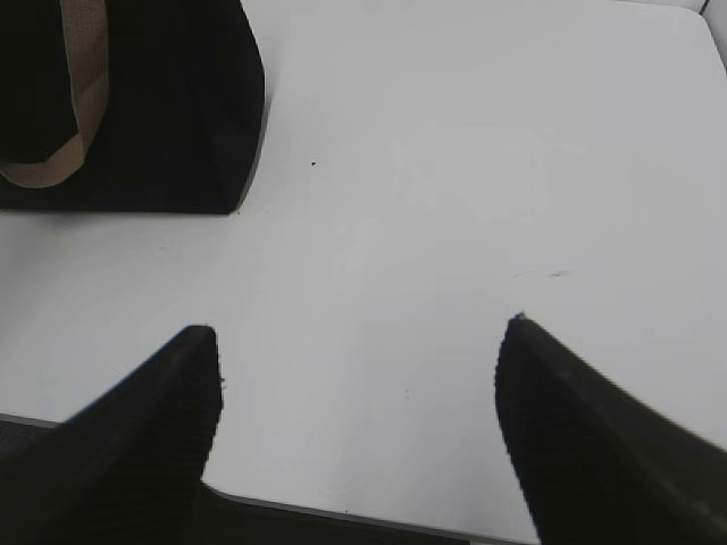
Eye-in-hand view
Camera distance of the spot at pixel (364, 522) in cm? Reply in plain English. The spot at pixel (364, 522) lies at roughly 30.5cm from the camera.
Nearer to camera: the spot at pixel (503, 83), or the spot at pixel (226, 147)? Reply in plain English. Comparing how far the spot at pixel (503, 83) and the spot at pixel (226, 147) are from the camera, the nearer is the spot at pixel (226, 147).
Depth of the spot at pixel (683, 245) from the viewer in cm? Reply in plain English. The estimated depth of the spot at pixel (683, 245) from the camera is 41.1cm.
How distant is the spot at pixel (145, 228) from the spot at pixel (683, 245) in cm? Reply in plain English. The distance from the spot at pixel (683, 245) to the spot at pixel (145, 228) is 40.2cm.
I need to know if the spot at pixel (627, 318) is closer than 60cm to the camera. yep
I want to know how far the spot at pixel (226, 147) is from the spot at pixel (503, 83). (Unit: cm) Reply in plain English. The spot at pixel (503, 83) lies at a distance from the spot at pixel (226, 147) of about 26.9cm.
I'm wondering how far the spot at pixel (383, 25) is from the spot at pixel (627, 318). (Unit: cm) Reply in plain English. Going straight from the spot at pixel (627, 318) to the spot at pixel (383, 25) covers 38.2cm.
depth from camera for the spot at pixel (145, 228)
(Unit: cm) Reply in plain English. The spot at pixel (145, 228) lies at roughly 43.2cm from the camera.
